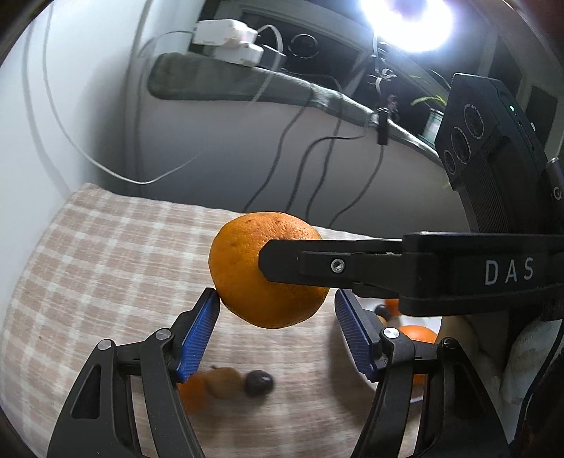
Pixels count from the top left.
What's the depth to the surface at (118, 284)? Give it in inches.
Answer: 6.6
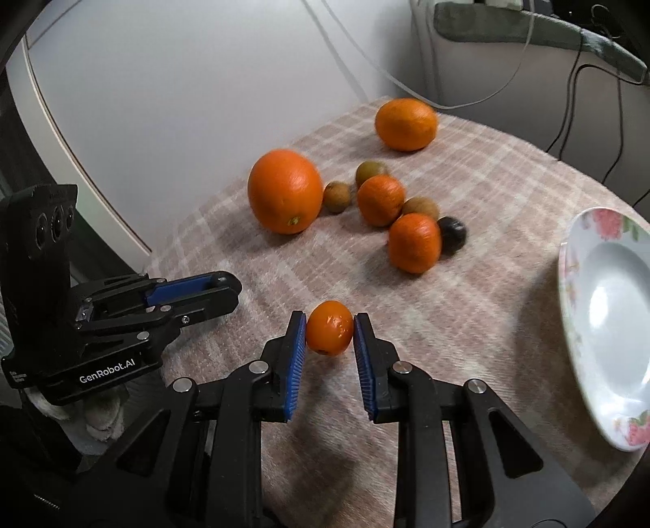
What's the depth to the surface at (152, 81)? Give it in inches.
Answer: 7.5
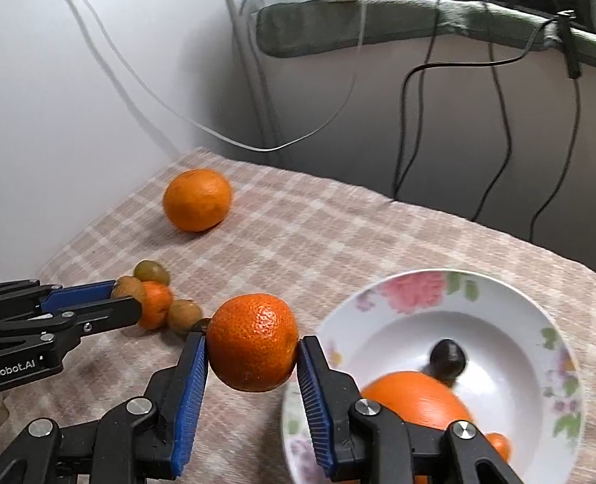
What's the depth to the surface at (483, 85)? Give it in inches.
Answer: 12.2
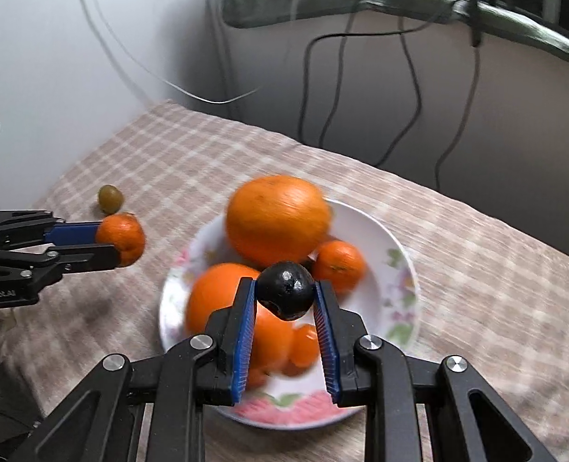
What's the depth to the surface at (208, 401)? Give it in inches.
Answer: 2.7
